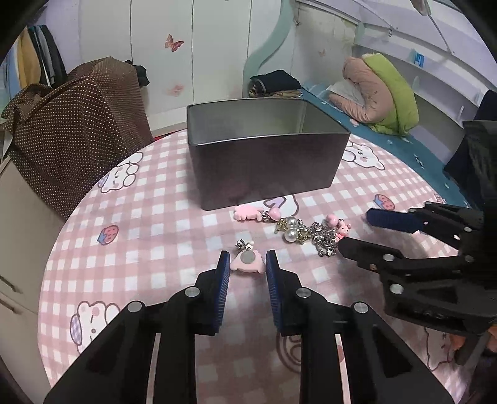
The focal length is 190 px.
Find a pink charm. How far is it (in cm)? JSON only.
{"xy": [249, 260], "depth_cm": 13.2}
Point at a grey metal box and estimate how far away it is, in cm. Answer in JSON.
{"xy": [254, 149], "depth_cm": 13.8}
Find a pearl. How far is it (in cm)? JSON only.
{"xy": [290, 235], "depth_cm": 15.8}
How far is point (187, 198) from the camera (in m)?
0.18
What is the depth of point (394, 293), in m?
0.07
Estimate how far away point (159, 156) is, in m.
0.23
